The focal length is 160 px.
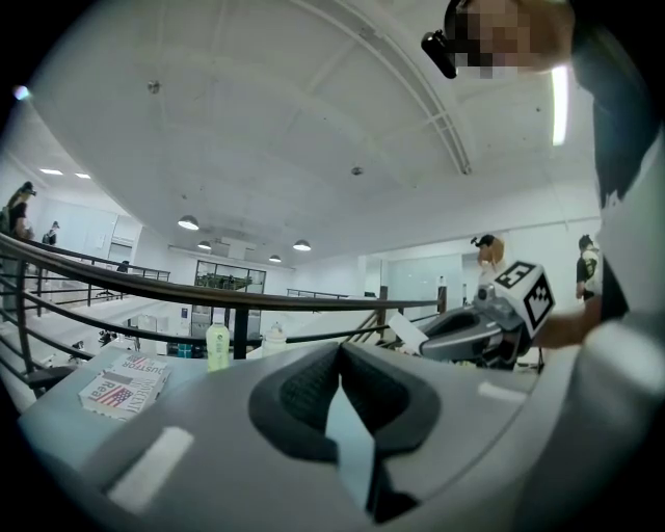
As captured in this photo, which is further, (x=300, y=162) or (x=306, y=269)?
(x=306, y=269)

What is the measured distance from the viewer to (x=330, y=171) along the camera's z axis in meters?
3.207

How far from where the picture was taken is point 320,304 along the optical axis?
34.61 inches

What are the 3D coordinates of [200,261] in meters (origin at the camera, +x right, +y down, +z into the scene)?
(-5.587, -0.164, 5.215)

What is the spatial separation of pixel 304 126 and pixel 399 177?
7.051 feet

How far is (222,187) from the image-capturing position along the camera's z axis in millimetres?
3474

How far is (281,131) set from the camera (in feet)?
7.108

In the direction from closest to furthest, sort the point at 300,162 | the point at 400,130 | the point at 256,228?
the point at 400,130 → the point at 300,162 → the point at 256,228

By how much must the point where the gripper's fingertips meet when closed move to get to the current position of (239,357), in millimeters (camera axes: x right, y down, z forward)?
(-461, 378, 489)

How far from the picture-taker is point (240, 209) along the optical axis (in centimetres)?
459.7

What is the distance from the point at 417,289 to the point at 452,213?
2.832 m

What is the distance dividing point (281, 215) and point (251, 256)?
2.388m

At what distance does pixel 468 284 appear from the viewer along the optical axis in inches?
160.02

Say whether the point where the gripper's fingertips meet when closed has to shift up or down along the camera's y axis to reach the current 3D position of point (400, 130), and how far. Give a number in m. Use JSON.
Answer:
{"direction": "up", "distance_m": 2.300}

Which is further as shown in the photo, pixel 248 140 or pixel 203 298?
pixel 248 140

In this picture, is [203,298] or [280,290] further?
[280,290]

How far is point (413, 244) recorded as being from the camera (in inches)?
129.35

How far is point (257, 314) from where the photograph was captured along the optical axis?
294.11 inches

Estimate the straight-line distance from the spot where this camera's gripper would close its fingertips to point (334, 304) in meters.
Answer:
0.851

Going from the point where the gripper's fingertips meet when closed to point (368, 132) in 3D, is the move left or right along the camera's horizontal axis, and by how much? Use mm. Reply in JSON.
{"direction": "right", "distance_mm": 522}

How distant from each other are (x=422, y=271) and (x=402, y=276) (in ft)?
2.355

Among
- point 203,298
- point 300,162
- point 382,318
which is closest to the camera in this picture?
point 203,298

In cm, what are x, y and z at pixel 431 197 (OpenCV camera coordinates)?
(206.9, -147.8, 298.0)

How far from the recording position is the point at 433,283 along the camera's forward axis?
14.513 ft

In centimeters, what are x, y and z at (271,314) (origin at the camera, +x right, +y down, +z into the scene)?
(-323.2, 243.1, 725.4)

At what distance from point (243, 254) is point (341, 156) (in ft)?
16.761

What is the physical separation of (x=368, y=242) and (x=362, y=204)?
1.209 m
